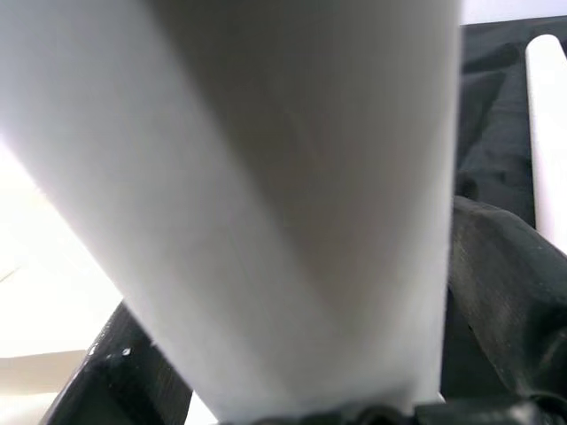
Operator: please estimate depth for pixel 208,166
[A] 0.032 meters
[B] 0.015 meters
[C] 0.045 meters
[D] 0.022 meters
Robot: [C]
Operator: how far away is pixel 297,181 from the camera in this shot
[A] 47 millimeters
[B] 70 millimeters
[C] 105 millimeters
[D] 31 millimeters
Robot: [A]
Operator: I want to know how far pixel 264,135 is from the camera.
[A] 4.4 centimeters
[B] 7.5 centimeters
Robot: [A]
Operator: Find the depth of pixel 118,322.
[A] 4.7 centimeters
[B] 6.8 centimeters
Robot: [B]
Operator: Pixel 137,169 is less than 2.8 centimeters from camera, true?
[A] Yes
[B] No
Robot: [B]
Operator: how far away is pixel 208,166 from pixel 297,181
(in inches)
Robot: 0.4 inches
